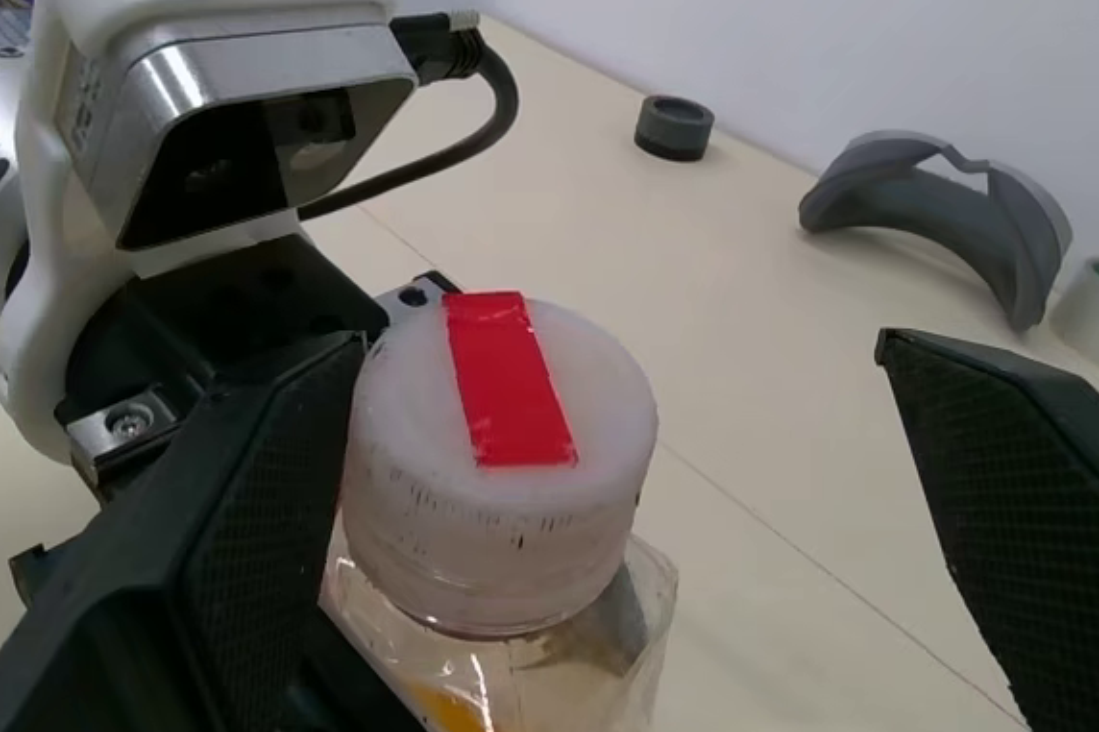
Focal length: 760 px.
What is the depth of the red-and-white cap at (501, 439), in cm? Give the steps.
Real span ≈ 4.6 cm
Endpoints: (479, 632), (518, 300)
Apparent span = √((518 − 479)² + (632 − 300)²) = 334 px
Distance = focal length × real span / apparent span = 760 × 4.6 / 334 = 10.5 cm
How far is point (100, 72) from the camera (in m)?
0.092
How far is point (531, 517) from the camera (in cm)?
8.9
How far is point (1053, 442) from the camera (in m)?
0.068
